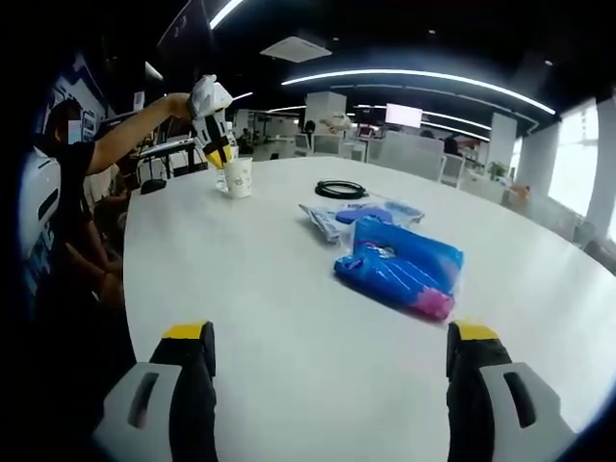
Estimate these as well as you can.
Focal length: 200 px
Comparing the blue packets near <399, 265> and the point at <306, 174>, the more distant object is the point at <306, 174>.
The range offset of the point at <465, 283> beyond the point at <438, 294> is 2.3 inches.
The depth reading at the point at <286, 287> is 8.0 inches.
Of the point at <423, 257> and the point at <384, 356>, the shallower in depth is the point at <384, 356>.
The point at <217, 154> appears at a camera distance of 14.5 inches.
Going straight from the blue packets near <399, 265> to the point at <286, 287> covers 4.7 inches.
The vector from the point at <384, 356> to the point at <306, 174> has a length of 25.3 inches.
